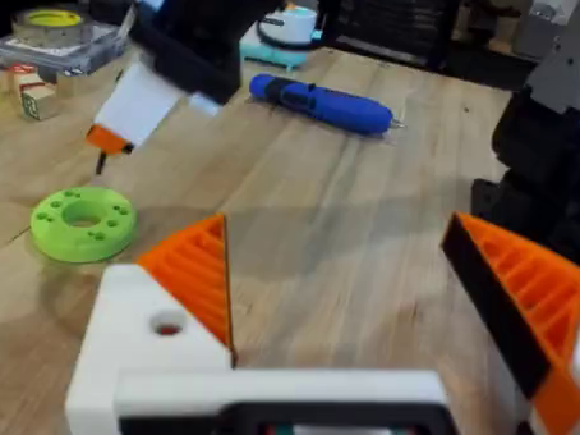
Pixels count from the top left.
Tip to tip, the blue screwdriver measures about 20.8 centimetres.
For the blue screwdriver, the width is 4.3 centimetres.
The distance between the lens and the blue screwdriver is 63.7 centimetres.
